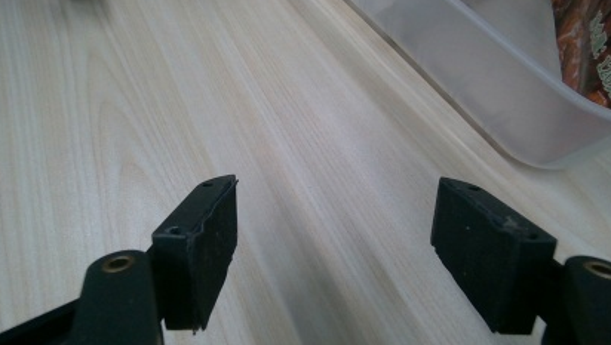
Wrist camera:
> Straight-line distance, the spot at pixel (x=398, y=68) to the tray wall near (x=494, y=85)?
58 mm
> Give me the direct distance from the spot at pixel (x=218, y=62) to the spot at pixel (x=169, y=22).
50 mm
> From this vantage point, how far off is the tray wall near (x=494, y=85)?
136 mm
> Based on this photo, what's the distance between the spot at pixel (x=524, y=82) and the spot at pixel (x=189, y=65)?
167 mm
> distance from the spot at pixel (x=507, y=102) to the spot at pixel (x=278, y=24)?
137 mm
